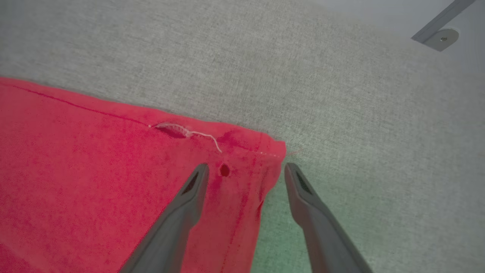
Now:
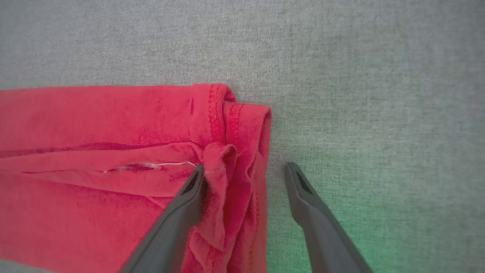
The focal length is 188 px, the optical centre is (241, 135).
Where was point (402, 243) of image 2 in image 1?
out of view
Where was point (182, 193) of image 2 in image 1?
on the gripper
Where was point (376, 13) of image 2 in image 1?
hidden
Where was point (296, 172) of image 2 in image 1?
on the gripper
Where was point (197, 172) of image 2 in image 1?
on the gripper
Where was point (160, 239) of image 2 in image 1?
on the gripper
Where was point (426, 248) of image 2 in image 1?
out of view
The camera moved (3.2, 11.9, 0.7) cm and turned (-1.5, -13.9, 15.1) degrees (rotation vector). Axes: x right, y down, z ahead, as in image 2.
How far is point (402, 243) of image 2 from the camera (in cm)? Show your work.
Match in image 1: out of view, so can't triangulate
Depth by eye ≈ 8.3 cm
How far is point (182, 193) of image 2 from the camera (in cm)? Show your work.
Match in image 1: it moves with the camera, so can't triangulate
Depth by eye ≈ 7.9 cm
